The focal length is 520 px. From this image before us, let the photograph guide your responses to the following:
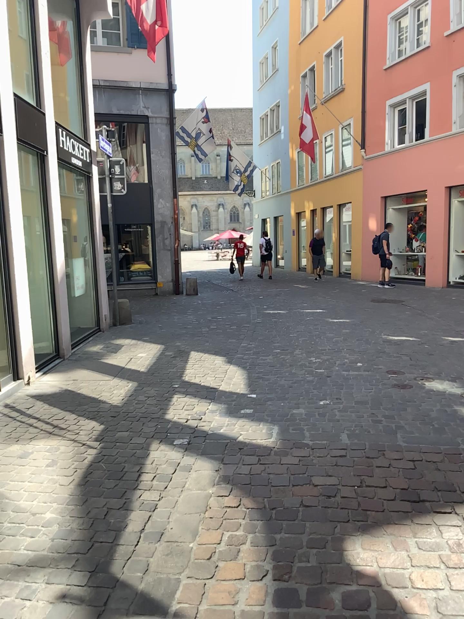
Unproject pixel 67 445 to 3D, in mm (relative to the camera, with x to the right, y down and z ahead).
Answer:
(-1103, 915, 3445)

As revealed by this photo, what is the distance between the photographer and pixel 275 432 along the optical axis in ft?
11.7

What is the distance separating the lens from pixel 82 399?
4.48 m

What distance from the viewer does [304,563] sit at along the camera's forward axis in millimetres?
2104

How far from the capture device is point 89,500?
2.70 metres

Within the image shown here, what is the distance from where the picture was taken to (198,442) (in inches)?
136

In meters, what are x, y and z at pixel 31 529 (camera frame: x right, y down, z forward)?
(-0.94, 1.04, 2.42)

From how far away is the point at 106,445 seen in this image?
3.45 metres

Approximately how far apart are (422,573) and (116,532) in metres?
1.35

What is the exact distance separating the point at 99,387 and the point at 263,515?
9.02ft

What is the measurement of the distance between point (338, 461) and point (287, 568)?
3.43 ft

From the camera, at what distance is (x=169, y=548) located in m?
2.28

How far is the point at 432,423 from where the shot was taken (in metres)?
3.62

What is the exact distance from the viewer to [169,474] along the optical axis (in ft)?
9.84

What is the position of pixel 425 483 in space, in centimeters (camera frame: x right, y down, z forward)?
(102, 93, 273)

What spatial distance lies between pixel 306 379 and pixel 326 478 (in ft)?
6.70
